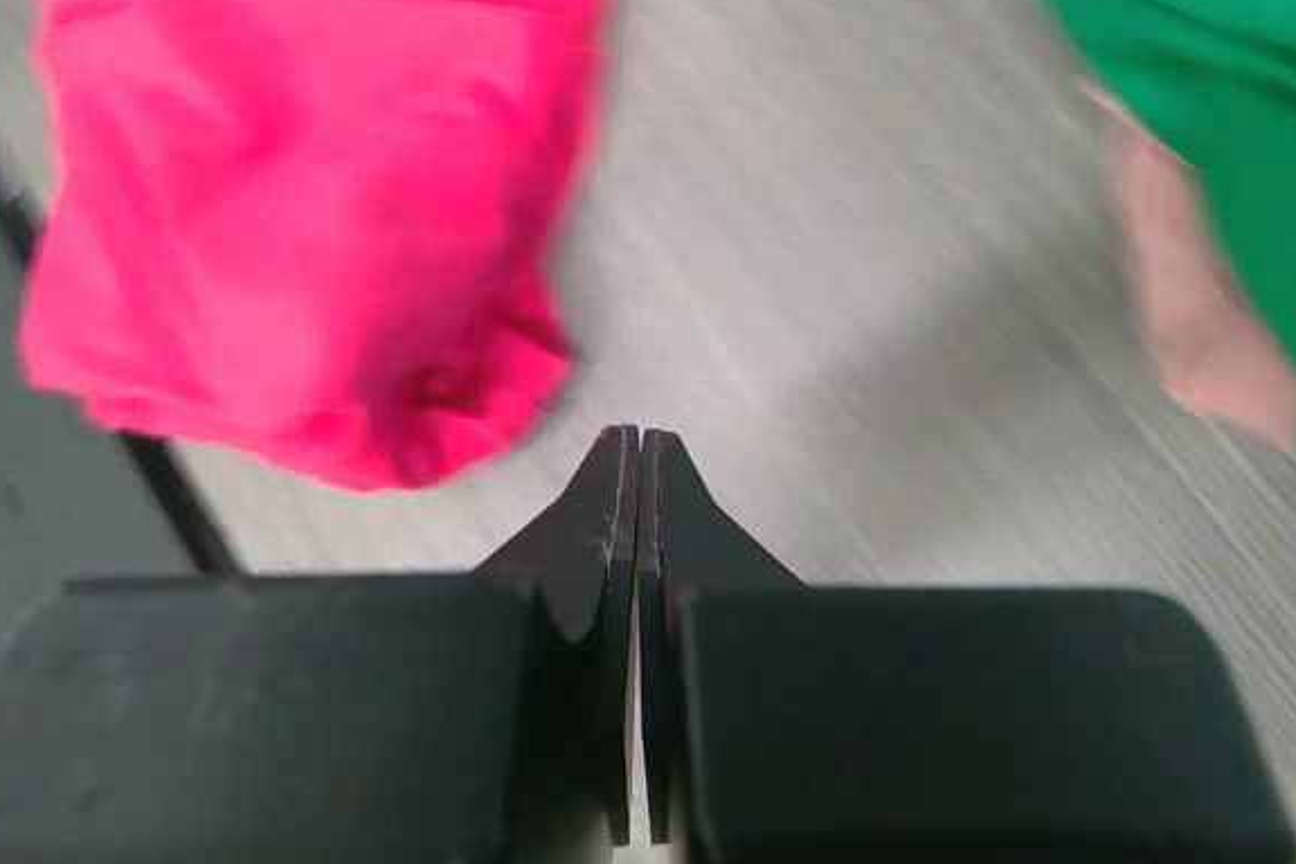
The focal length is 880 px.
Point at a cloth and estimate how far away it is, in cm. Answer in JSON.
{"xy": [318, 147], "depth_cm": 26.8}
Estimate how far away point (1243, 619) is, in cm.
24.2
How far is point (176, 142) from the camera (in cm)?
27.0
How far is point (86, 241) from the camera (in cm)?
29.3
